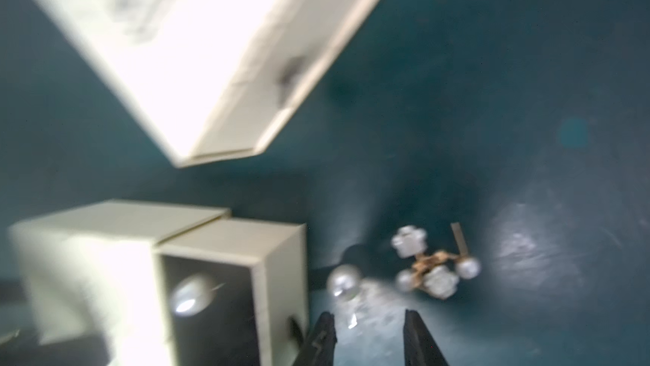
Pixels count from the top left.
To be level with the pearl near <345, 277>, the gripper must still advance 0.8 inches.
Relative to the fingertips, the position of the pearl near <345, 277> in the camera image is higher.
